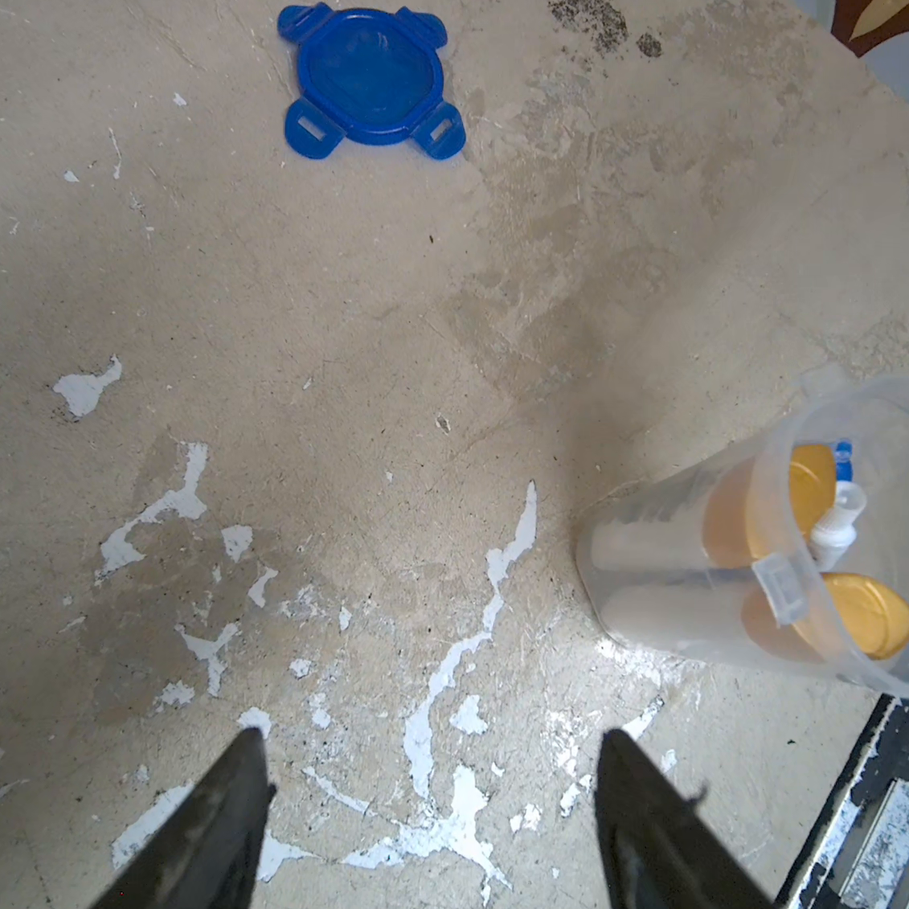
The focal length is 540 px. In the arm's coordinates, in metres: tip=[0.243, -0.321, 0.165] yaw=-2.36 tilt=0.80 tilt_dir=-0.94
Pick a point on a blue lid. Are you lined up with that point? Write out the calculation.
Blue lid: at (370, 69)
Where the gripper would land if it went straight down: (378, 696)
Gap right in the image ≈ -0.017 m
Gap up in the image ≈ 0.322 m
Image right, in the arm's axes = (cos(yaw), sin(yaw)) = (cos(-2.36), sin(-2.36)) = (-0.710, -0.704)
Image up, in the arm's axes = (-sin(yaw), cos(yaw)) = (0.704, -0.710)
Move = gap right × image right + gap up × image up = -0.017 × (-0.710, -0.704) + 0.322 × (0.704, -0.710) = (0.239, -0.217) m
Target = tip + move = (0.243, -0.321) + (0.239, -0.217) = (0.482, -0.538) m
Length of the move = √(0.239² + (-0.217)²) = 0.323 m
Lined up (within 0.02 m)? 0.323 ≥ 0.02, so no
